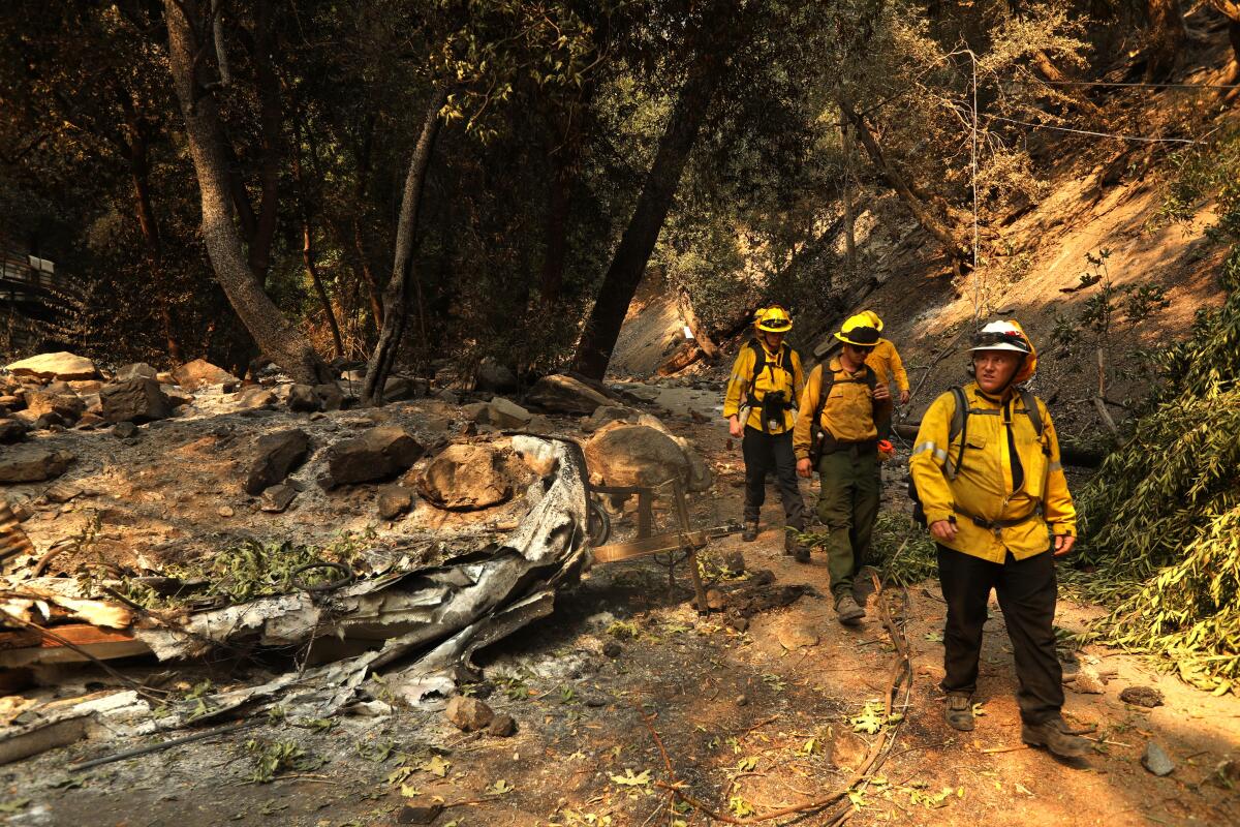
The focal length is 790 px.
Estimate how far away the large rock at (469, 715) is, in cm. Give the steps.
Edges: (445, 713), (494, 713)
Physical span ≈ 27.7 cm
Span in pixels = 494 − 445 = 49 px
Distance = focal length × physical span ÷ span in pixels = 790 × 27.7 ÷ 49 = 446.6 cm
